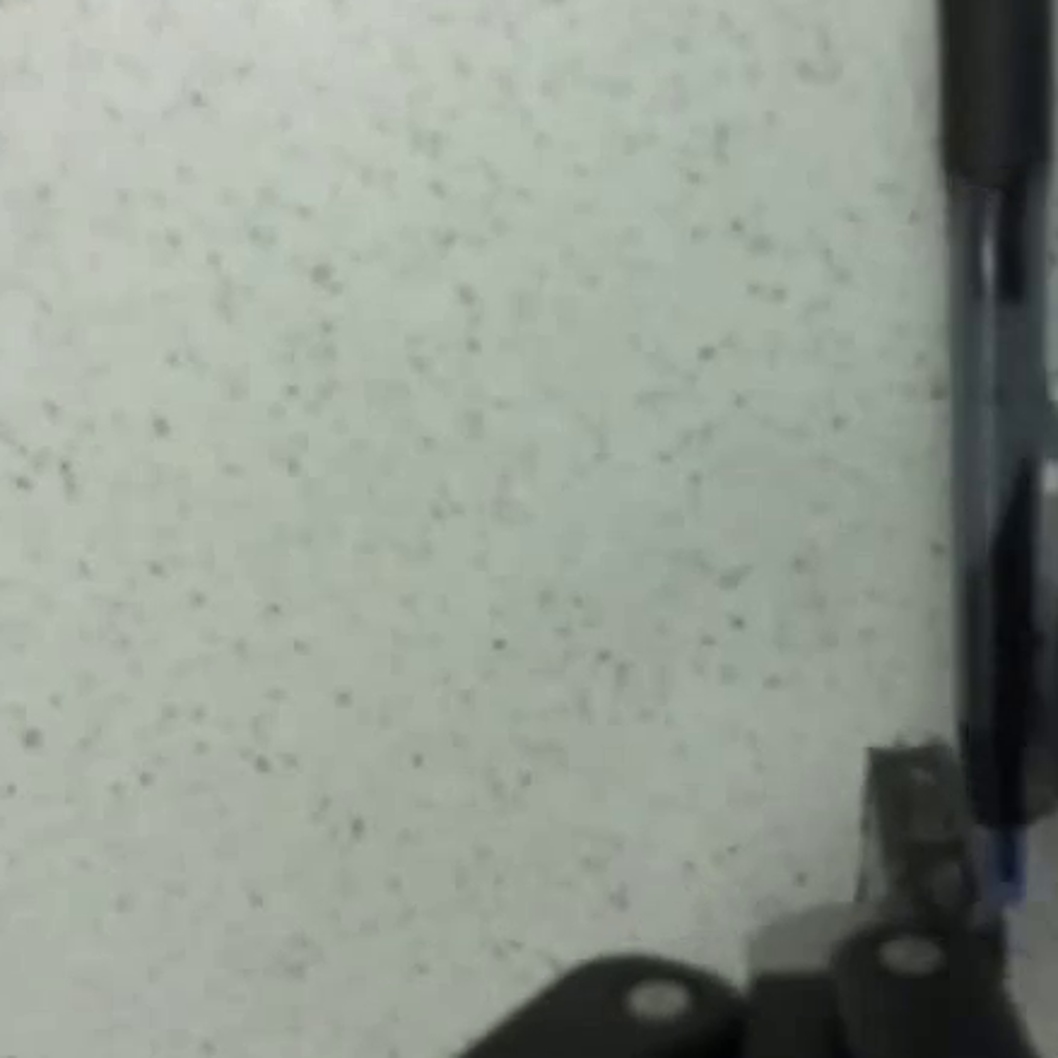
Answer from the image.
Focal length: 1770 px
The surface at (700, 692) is 0.0 cm above the tabletop.
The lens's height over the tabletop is 20.2 cm.
